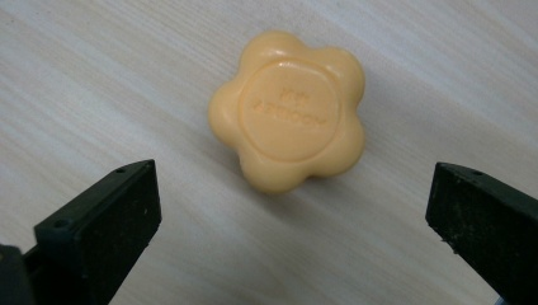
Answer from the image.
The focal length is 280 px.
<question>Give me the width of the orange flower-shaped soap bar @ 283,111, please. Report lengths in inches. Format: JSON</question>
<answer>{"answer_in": 2.3}</answer>
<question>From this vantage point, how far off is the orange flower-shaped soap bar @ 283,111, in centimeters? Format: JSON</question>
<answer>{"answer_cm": 10.6}</answer>
